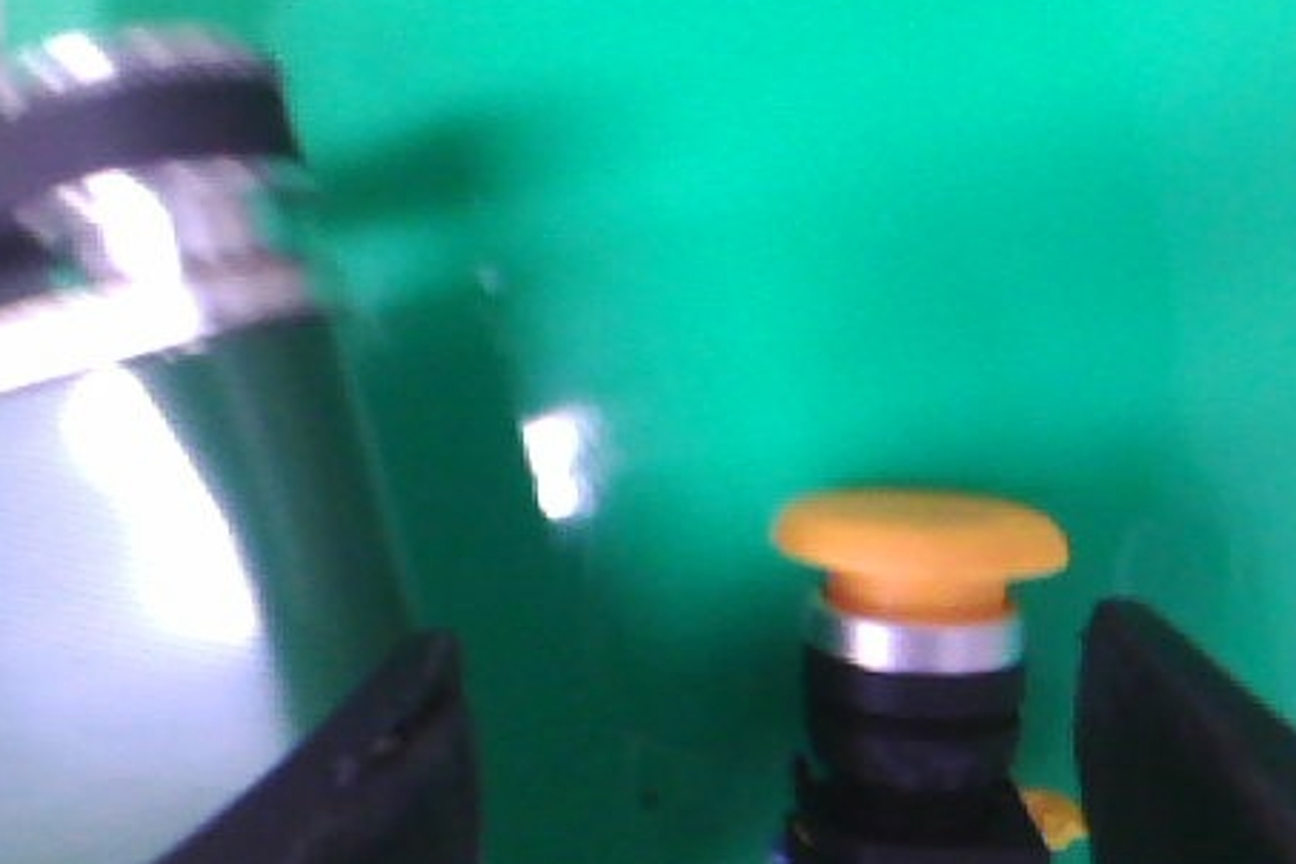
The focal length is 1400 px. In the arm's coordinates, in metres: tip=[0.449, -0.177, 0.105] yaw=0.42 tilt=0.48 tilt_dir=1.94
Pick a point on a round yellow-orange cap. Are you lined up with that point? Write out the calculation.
Round yellow-orange cap: at (908, 553)
Spot straight below the gripper: (773, 639)
Offset right in the picture ≈ 0.016 m
Offset up in the picture ≈ 0.013 m
Picture right, in the arm's axes = (cos(yaw), sin(yaw)) = (cos(0.42), sin(0.42)) = (0.913, 0.408)
Picture up, in the arm's axes = (-sin(yaw), cos(yaw)) = (-0.408, 0.913)
Move = offset right × picture right + offset up × picture up = 0.016 × (0.913, 0.408) + 0.013 × (-0.408, 0.913) = (0.009, 0.018) m
Goal = tip + move = (0.449, -0.177) + (0.009, 0.018) = (0.458, -0.159) m
Distance to move = √(0.009² + 0.018²) = 0.02012 m
Lined up (within 0.02 m)? 0.02012 ≥ 0.02, so no
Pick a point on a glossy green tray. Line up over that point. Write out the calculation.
Glossy green tray: at (1125, 110)
Spot straight below the gripper: (773, 639)
Offset right in the picture ≈ 0.053 m
Offset up in the picture ≈ 0.075 m
Picture right, in the arm's axes = (cos(yaw), sin(yaw)) = (cos(0.42), sin(0.42)) = (0.913, 0.408)
Picture up, in the arm's axes = (-sin(yaw), cos(yaw)) = (-0.408, 0.913)
Move = offset right × picture right + offset up × picture up = 0.053 × (0.913, 0.408) + 0.075 × (-0.408, 0.913) = (0.018, 0.090) m
Goal = tip + move = (0.449, -0.177) + (0.018, 0.090) = (0.467, -0.087) m
Distance to move = √(0.018² + 0.090²) = 0.092 m
Lined up before the move (within 0.02 m)? 0.092 ≥ 0.02, so no
